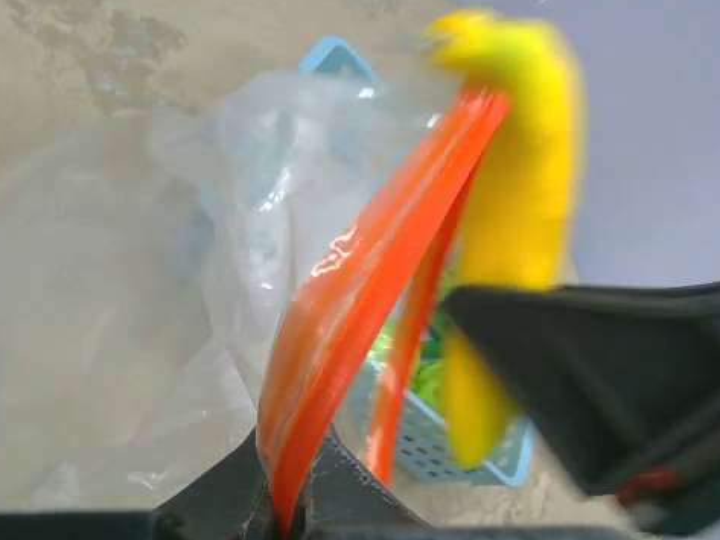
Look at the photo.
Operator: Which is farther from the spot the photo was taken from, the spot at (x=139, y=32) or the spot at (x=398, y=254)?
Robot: the spot at (x=139, y=32)
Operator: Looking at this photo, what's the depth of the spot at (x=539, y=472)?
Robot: 0.563 m
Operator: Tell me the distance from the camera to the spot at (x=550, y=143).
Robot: 0.177 m
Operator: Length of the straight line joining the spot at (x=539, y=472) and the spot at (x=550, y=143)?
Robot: 0.464 m
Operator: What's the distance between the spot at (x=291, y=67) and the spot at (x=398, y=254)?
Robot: 0.472 m
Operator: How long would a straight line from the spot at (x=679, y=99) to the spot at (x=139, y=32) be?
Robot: 0.608 m
